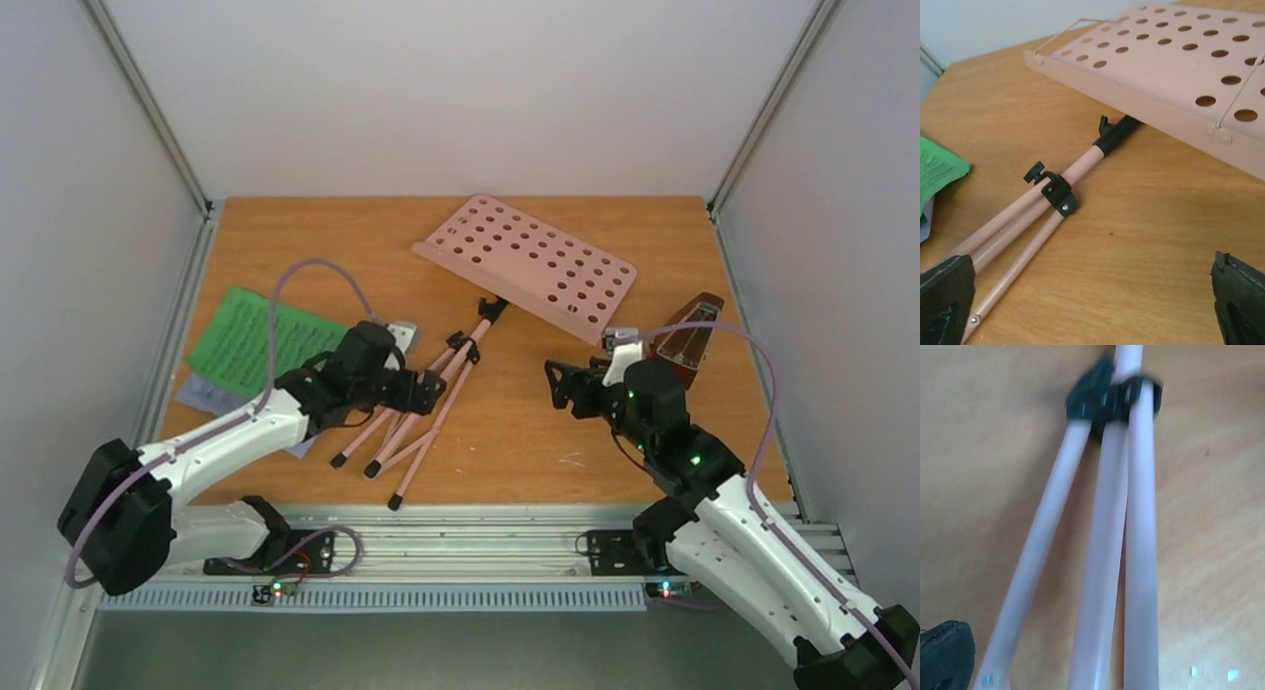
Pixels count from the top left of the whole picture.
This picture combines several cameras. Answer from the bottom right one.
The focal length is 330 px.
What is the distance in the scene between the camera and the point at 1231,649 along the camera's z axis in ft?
0.716

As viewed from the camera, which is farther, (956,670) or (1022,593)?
(1022,593)

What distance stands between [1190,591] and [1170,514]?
2.19 inches

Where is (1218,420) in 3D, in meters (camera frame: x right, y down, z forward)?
(0.103, -0.080, 0.265)

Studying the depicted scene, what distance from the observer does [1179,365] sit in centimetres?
26.9

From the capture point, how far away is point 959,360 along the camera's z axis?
0.745ft

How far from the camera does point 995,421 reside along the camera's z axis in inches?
8.73

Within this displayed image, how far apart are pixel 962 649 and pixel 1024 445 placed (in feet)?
0.502

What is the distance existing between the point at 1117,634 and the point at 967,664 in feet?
0.402

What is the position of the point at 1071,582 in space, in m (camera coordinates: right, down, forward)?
(-0.013, 0.040, 0.207)

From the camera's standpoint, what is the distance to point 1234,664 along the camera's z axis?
216mm

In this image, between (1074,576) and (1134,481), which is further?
(1074,576)

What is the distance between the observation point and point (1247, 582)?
23.4 cm

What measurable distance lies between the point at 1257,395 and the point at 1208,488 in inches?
4.33

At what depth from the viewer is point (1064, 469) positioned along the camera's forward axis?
19.0 cm

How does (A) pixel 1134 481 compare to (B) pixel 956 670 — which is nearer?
(B) pixel 956 670

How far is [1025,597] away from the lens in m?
0.166
